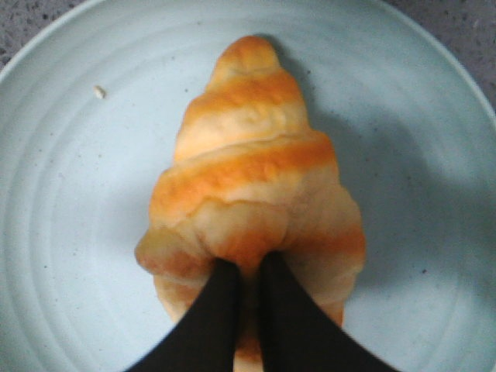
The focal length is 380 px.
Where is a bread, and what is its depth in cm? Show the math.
Location: (250, 187)
Edges: (143, 266), (335, 155)
Size in the image = √((335 − 143)² + (266 − 155)²) = 222 px
Physical size ≈ 7.1 cm
Distance = focal length × physical size ÷ size in the image = 380 × 7.1 ÷ 222 = 12.2 cm
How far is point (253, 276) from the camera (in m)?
0.11
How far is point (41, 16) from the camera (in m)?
0.15
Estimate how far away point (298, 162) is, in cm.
11.7
